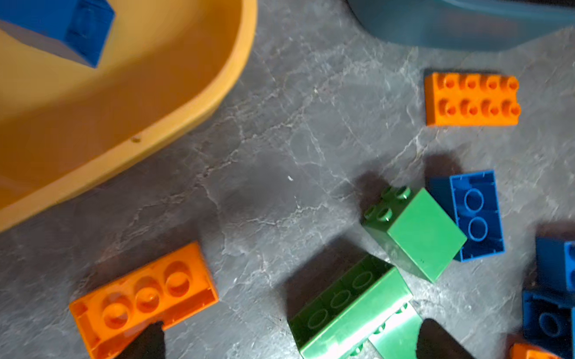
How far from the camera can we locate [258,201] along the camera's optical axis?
0.175 metres

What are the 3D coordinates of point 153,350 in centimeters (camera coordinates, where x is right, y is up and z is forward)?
(-4.0, -4.7, 8.9)

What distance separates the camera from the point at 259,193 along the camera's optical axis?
175mm

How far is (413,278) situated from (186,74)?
18.3cm

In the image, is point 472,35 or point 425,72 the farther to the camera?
point 425,72

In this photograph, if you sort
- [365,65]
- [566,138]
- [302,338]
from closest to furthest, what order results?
[302,338] < [365,65] < [566,138]

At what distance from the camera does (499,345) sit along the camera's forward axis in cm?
20.1

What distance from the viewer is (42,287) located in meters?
0.156

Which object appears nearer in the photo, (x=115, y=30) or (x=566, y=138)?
(x=115, y=30)

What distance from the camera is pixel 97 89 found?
0.522 feet

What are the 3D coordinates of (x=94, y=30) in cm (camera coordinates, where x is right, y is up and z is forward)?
(-9.9, 7.2, 14.9)

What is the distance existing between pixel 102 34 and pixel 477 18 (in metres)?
0.191

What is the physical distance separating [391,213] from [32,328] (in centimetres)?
19.5

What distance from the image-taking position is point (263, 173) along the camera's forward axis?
0.176 meters

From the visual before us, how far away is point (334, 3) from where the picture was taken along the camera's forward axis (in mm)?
187

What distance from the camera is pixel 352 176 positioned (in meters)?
0.186

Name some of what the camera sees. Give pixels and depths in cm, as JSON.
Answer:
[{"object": "green oblong brick", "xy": [347, 318], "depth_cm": 15.0}, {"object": "upturned orange brick", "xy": [144, 299], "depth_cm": 15.3}]

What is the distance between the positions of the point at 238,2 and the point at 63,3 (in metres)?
0.079
